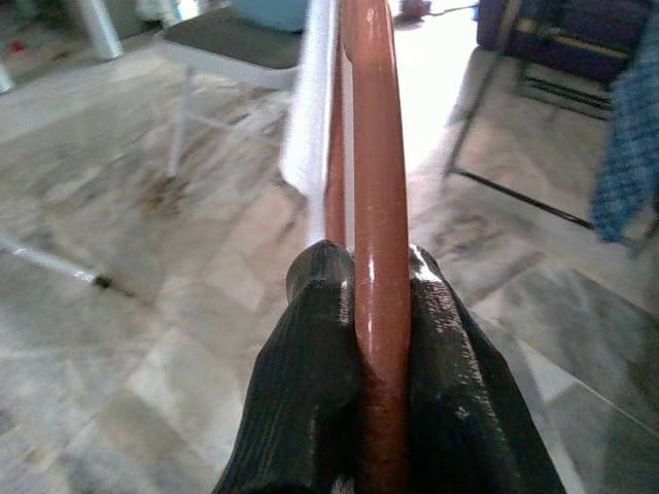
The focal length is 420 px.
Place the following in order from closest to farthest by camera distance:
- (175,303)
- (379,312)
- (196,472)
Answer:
(379,312) → (196,472) → (175,303)

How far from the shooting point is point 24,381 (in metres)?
0.831

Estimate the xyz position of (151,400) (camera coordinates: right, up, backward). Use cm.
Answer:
(-34.8, -30.9, -81.7)

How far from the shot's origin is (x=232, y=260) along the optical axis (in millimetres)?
1037

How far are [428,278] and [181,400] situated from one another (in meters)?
0.861

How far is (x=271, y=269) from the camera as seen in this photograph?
102.8 centimetres

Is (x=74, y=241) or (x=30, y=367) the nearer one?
(x=30, y=367)

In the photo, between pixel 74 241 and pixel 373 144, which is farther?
pixel 74 241

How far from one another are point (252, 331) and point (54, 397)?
39.6 cm

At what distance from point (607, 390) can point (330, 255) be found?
103.7cm

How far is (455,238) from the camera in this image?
3.775ft

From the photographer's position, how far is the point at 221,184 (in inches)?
48.44

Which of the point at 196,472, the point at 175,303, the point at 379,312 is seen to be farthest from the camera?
the point at 175,303

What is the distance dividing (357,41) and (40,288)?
1.107 meters

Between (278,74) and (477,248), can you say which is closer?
(278,74)

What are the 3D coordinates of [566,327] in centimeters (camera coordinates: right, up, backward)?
(54.9, -19.8, -97.3)

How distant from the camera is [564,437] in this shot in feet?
2.699

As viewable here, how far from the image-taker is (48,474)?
72.9 cm

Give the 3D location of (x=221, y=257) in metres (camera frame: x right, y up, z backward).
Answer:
(-0.269, -0.038, -1.043)

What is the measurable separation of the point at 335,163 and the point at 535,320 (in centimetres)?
97.8

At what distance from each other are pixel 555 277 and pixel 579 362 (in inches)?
9.41

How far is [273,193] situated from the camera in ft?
3.995

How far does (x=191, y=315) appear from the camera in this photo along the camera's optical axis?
931 mm
